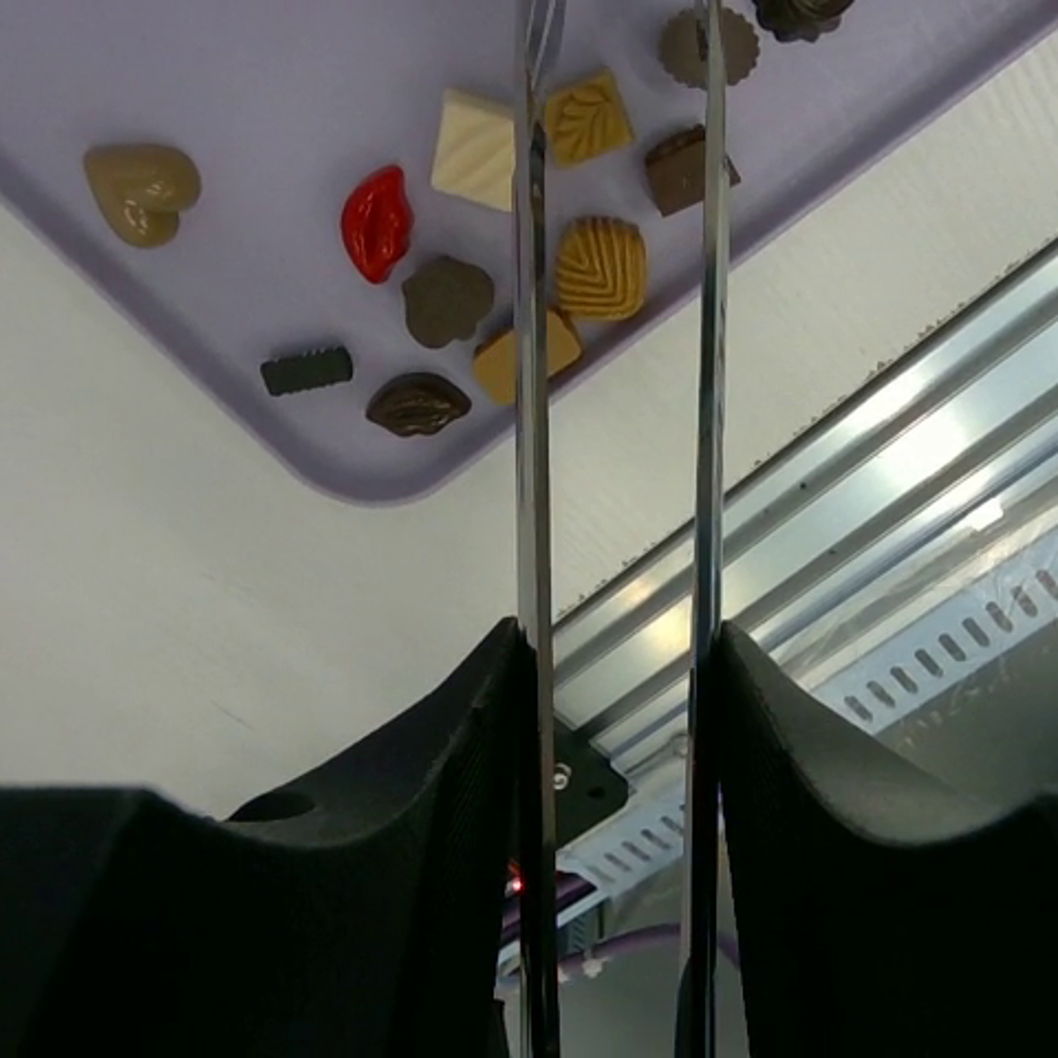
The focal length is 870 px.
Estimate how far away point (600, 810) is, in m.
0.374
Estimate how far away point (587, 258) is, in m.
0.243
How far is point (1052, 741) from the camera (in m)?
0.370
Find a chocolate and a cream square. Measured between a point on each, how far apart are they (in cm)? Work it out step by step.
Chocolate: at (411, 406), depth ~ 26.9 cm
Cream square: at (474, 155), depth ~ 23.0 cm
Gap in the image plane ~ 6.7 cm
Depth gap = 26.9 - 23.0 = 3.9 cm
Distance = sqrt(gap in the image plane**2 + depth gap**2) = sqrt(6.7**2 + 3.9**2) = 7.8 cm
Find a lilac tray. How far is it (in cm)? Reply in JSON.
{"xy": [289, 98], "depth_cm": 23.4}
